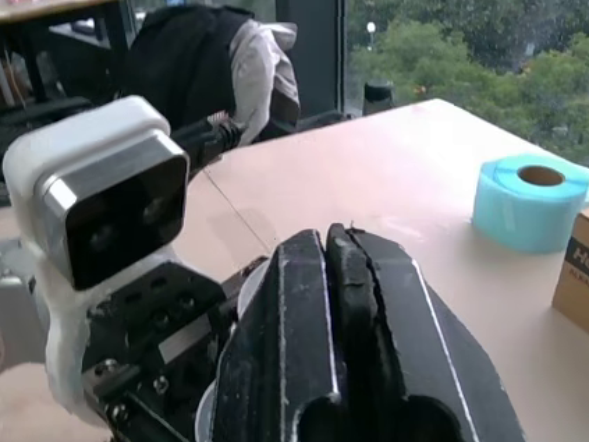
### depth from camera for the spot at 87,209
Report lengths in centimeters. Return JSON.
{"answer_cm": 14.4}

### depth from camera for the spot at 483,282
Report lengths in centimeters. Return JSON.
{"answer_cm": 46.6}

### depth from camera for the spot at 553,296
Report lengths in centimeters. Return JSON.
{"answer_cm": 44.4}

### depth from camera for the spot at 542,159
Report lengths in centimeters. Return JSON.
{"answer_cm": 52.0}

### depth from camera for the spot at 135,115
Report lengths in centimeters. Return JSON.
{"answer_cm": 15.9}

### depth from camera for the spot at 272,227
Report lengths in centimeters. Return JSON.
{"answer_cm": 54.8}

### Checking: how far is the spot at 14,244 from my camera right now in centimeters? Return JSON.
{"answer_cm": 24.6}

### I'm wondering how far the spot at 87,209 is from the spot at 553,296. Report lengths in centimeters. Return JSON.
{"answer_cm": 40.1}

